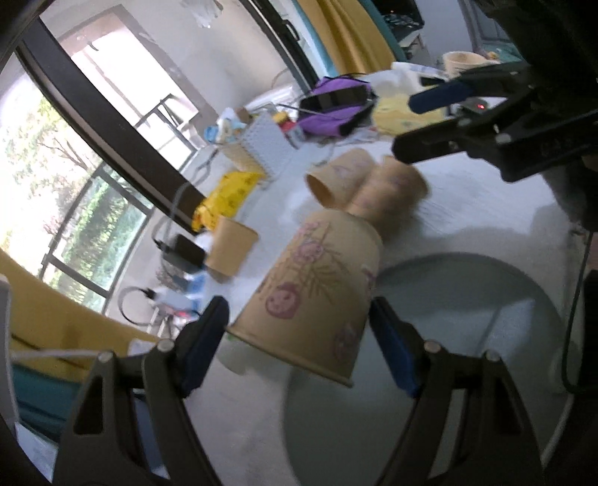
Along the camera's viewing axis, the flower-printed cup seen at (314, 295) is 91 millimeters out.
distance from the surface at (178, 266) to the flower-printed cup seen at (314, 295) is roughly 330 millimeters
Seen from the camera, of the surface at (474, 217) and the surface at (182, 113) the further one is the surface at (182, 113).
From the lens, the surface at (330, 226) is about 115 millimeters away.
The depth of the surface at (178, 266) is 347 millimeters.
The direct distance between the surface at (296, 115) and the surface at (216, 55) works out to 2102 millimeters.
